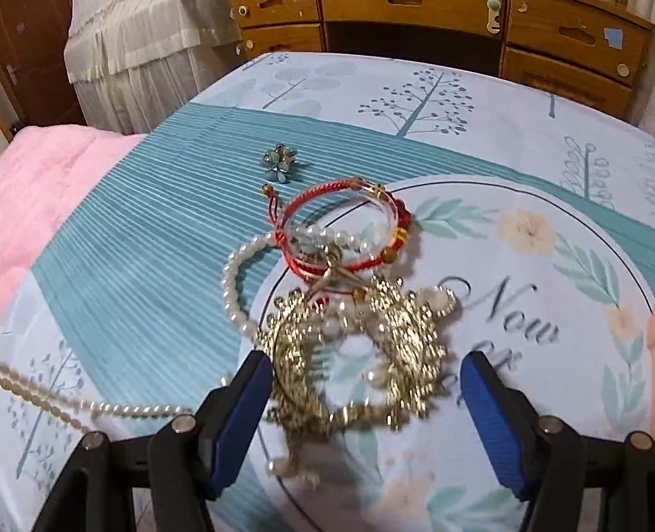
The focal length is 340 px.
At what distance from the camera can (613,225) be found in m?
0.141

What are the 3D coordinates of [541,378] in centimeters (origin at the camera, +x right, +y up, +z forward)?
(8.4, -4.6, 10.9)

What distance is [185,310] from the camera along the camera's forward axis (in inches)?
6.27

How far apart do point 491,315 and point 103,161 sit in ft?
2.335

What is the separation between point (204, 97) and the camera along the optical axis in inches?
12.28

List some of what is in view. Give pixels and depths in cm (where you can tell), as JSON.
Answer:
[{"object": "teal-striped cover", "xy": [143, 239], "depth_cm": 19.6}, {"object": "long pearl strand", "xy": [5, 375]}, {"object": "little blue flower brooch", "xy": [280, 161], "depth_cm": 19.4}, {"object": "red cord bangle", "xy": [342, 229]}, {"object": "short pearl bracelet", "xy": [228, 284]}]

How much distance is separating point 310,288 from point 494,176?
4.93 inches

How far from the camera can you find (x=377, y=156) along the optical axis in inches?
7.92

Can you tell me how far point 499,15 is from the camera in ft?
1.740

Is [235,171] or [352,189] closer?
[352,189]

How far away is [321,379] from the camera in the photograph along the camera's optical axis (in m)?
0.129

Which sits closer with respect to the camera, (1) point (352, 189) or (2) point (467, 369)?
(2) point (467, 369)

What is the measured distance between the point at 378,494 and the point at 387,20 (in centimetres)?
92.5

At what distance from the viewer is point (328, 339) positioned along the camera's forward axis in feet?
0.452

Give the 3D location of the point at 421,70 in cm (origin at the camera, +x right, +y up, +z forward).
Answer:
(8.3, 18.3, 26.9)

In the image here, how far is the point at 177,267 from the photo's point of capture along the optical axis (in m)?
0.177

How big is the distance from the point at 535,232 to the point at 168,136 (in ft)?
0.992

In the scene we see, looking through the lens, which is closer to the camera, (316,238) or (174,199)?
(316,238)
